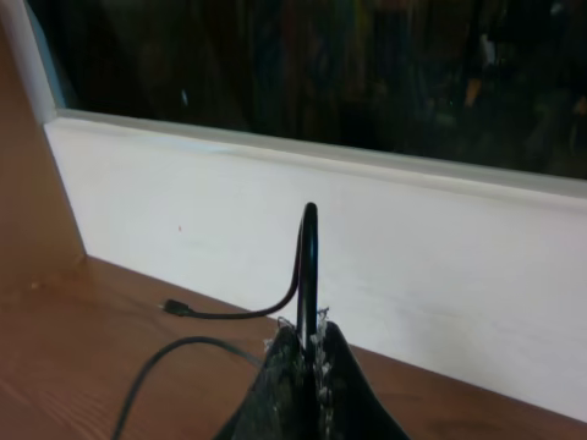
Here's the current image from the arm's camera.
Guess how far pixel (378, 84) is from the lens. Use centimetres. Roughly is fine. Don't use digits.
Sixty-six centimetres.
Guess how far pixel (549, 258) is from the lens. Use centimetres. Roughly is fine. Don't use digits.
Fifty-two centimetres.
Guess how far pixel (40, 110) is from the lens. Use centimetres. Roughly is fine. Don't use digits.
Eighty-seven centimetres.
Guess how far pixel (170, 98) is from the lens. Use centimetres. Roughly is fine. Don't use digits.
Eighty-two centimetres.
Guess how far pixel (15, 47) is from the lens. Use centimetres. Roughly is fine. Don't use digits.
Eighty centimetres.
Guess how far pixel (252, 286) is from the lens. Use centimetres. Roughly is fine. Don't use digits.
Eighty-two centimetres.
